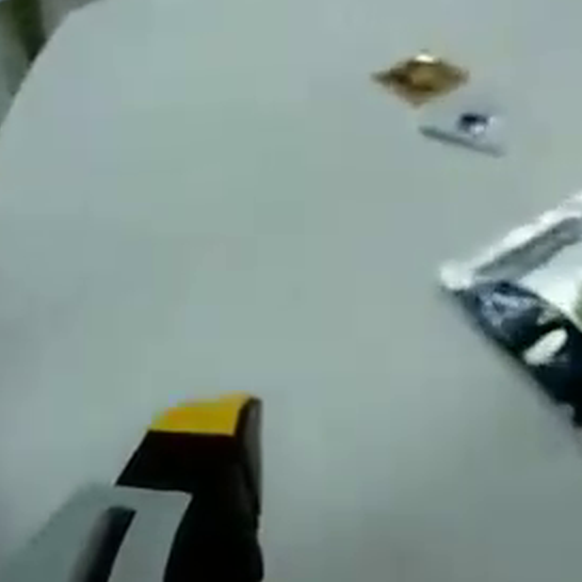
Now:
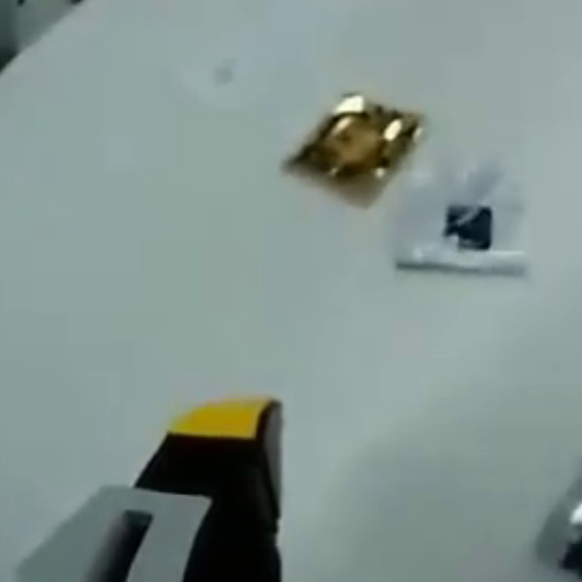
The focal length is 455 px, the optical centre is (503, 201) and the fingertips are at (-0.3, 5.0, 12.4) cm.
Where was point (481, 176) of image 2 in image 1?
[492, 107]
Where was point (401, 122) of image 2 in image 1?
[457, 71]
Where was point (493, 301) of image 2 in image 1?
[474, 160]
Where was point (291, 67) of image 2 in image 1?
[385, 28]
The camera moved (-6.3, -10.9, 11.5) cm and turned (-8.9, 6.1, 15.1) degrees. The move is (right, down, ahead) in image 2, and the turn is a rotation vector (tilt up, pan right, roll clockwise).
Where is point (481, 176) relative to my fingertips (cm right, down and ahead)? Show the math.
Same point in image 1: (492, 107)
Lens distortion: small
Without the rotation = (492, 107) rotated by (8.9, -6.1, -15.1) degrees = (407, 43)
Disparity in y = 43 - 176 = -133 px
Pixels from centre = 43 - 201 = -158 px
Depth = (focal length * move down - pixels from centre * move ahead) / disparity = (455 * (-10.9) - (-158) * 11.5) / (-133) = (-4959.5 - (-1817)) / (-133) = -3142.5 / (-133) = 23.6 cm
Right of the camera = (x - centre x) * depth / focal length = (481 - 503) * 23.6 / 455 = -1.1 cm
Down from the camera = (y - centre y) * depth / focal length = (176 - 201) * 23.6 / 455 = -1.3 cm
Offset = (right, down, depth) - fingertips = (-1.1, -1.3, 23.6) - (-0.3, 5.0, 12.4) = (-0.8, -6.3, 11.2) cm
Between the fingers? no
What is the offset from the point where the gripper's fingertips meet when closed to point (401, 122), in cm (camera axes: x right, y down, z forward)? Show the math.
Same point in image 1: (457, 71)
Lens distortion: small
Without the rotation = (457, 71) rotated by (8.9, -6.1, -15.1) degrees = (359, 12)
Disparity in y = 12 - 122 = -110 px
Pixels from centre = 12 - 201 = -189 px
Depth = (focal length * move down - pixels from centre * move ahead) / disparity = (455 * (-10.9) - (-189) * 11.5) / (-110) = (-4959.5 - (-2173.5)) / (-110) = -2786 / (-110) = 25.3 cm
Right of the camera = (x - centre x) * depth / focal length = (401 - 503) * 25.3 / 455 = -5.7 cm
Down from the camera = (y - centre y) * depth / focal length = (122 - 201) * 25.3 / 455 = -4.4 cm
Offset = (right, down, depth) - fingertips = (-5.7, -4.4, 25.3) - (-0.3, 5.0, 12.4) = (-5.4, -9.4, 12.9) cm
Between the fingers? no
